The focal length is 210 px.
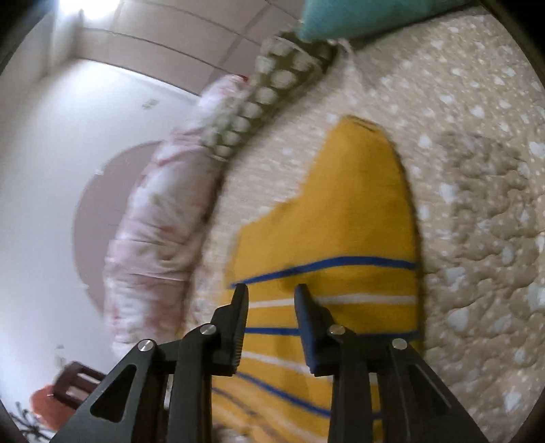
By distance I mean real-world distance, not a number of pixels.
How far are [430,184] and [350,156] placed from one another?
0.063 metres

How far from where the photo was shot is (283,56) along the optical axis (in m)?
0.253

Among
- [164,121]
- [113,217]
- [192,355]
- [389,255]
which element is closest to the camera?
[192,355]

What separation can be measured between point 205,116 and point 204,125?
0.072 meters

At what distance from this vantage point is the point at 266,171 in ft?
1.173

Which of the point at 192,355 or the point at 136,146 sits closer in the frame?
the point at 192,355

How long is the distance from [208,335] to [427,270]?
126 millimetres

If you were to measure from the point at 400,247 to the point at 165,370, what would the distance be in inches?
5.06

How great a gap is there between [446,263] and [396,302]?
44mm

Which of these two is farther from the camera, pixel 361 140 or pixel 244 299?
pixel 361 140

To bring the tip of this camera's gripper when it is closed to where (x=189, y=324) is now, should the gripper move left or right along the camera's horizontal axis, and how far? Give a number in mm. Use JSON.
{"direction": "left", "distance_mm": 196}

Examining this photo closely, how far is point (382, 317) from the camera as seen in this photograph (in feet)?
0.285

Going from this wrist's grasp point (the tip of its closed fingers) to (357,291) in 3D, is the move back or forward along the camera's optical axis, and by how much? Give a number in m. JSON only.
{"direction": "back", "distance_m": 0.033}

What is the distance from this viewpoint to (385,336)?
0.082 m

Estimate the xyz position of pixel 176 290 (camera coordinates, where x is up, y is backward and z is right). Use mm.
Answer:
(-158, -542, -263)

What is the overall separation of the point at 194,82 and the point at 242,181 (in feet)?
6.614

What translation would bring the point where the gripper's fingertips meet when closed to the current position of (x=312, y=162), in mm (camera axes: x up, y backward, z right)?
(128, -120, 54)

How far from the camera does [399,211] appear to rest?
0.107 meters

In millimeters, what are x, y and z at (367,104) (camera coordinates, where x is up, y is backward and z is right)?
(149, -186, 113)

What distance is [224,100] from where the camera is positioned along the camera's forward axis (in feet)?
2.405

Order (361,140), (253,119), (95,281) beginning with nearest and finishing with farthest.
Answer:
1. (361,140)
2. (253,119)
3. (95,281)

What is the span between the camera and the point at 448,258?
0.297ft

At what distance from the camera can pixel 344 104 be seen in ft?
0.730

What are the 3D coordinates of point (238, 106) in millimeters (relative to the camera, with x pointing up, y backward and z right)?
(276, -387, -66)

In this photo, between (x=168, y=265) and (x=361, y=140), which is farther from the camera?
(x=168, y=265)

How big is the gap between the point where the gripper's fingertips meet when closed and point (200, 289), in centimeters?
38.1

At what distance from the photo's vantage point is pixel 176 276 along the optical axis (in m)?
0.532
